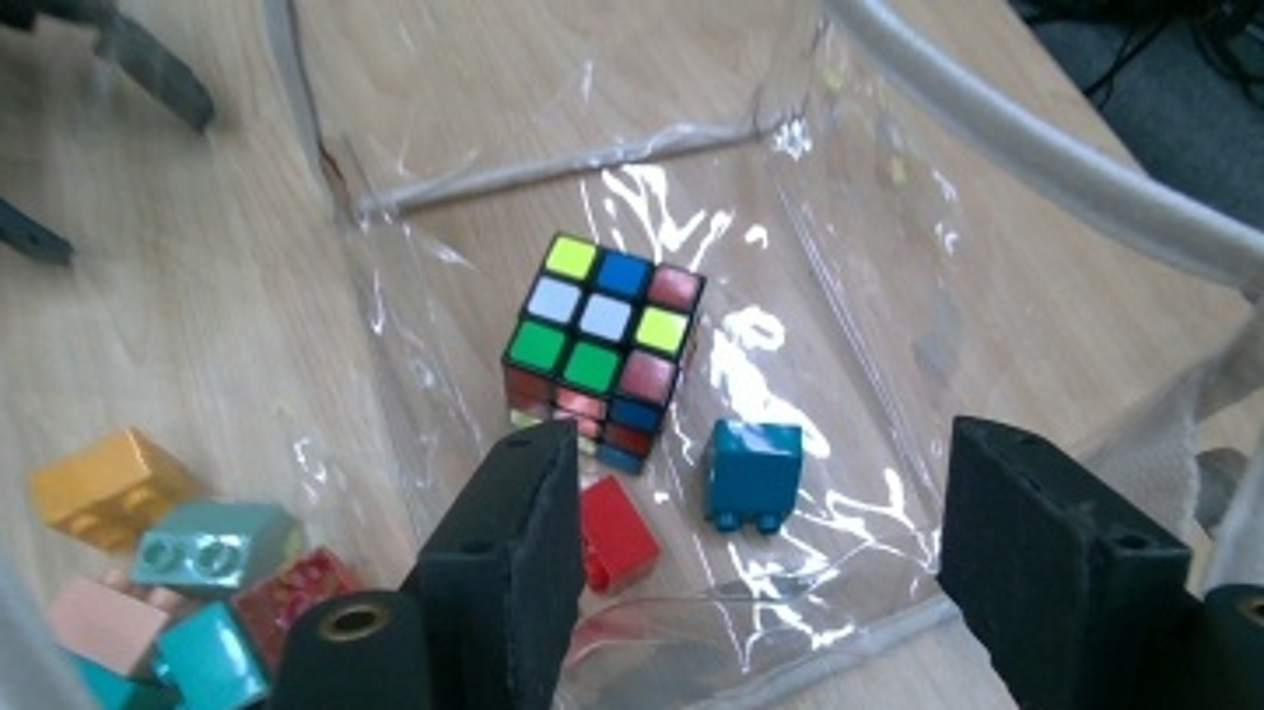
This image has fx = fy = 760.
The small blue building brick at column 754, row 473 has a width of 3.3 cm.
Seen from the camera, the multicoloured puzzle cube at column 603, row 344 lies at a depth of 25.0 cm.
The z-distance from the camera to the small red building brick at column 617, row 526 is 25.5 cm.
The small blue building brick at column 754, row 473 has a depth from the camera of 27.2 cm.
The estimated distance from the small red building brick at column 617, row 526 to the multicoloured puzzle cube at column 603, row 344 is 6.1 cm.
